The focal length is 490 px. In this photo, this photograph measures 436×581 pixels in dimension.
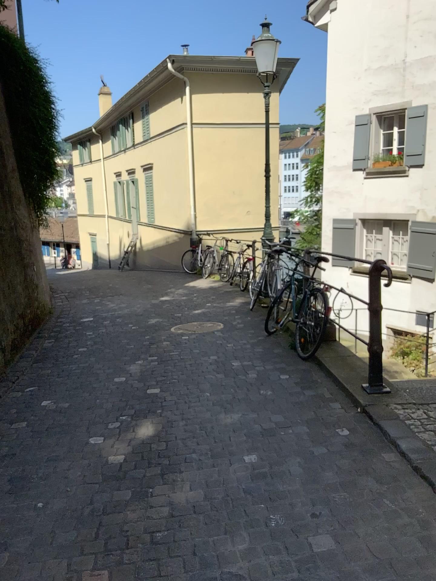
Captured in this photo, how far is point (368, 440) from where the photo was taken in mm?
2889

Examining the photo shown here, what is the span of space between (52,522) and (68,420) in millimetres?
1251

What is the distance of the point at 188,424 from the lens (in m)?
3.32

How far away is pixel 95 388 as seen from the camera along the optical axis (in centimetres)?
420

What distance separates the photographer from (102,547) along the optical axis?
2119mm

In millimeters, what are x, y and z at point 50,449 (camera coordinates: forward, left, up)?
(3092, 1068, -1015)

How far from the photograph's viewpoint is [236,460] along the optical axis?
279cm

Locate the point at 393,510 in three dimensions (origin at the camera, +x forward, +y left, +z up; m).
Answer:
(2.22, -0.79, -1.01)

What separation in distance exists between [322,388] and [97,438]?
174 centimetres

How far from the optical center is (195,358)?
4.94 m

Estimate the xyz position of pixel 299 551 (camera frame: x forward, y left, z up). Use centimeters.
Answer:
(200, -33, -108)

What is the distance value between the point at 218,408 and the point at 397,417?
123 centimetres

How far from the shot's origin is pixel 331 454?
9.10 ft

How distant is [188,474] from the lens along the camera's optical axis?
8.78ft

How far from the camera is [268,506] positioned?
2.33 meters

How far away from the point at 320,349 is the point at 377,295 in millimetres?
1506
